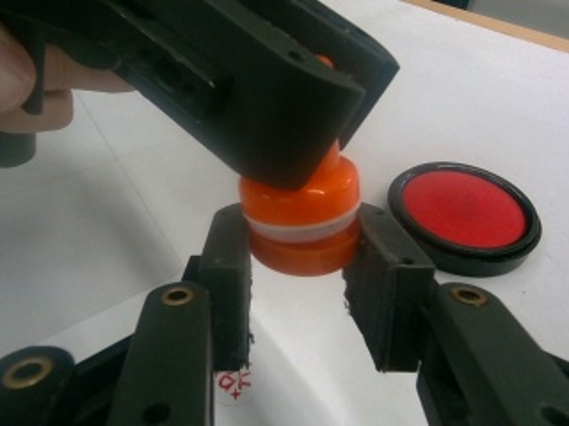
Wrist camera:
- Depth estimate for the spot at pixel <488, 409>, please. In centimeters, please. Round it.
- 5 centimeters
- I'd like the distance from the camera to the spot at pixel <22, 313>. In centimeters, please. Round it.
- 15 centimeters
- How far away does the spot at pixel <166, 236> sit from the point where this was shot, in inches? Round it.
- 7 inches
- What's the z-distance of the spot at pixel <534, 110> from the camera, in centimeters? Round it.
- 28 centimeters
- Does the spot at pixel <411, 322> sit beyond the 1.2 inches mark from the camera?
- Yep
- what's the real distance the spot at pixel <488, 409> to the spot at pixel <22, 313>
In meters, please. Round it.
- 0.17 meters
